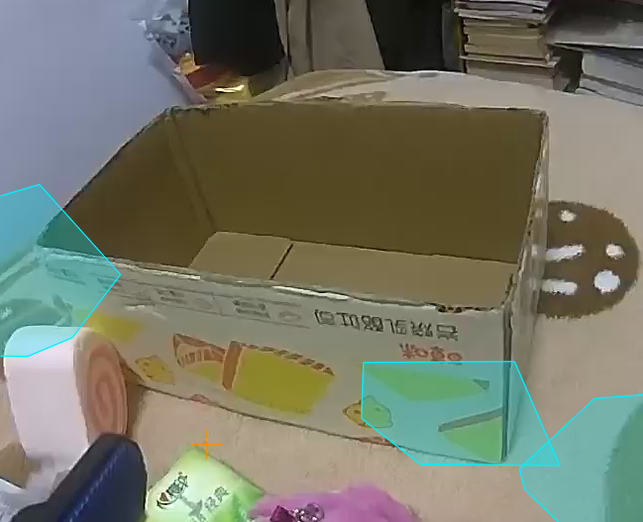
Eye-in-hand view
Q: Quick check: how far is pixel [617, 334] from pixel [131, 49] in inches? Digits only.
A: 49.6
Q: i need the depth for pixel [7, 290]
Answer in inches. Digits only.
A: 19.2
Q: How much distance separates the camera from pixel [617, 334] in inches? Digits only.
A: 12.3
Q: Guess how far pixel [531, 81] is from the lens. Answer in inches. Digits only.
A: 45.7
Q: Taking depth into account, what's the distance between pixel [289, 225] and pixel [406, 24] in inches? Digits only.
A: 38.8
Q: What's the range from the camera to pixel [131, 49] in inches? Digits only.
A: 50.7
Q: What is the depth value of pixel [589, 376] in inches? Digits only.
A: 11.7
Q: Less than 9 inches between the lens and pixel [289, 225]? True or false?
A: False.
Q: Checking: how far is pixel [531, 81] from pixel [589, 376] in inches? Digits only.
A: 39.6
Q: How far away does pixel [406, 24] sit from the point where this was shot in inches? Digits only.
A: 49.3
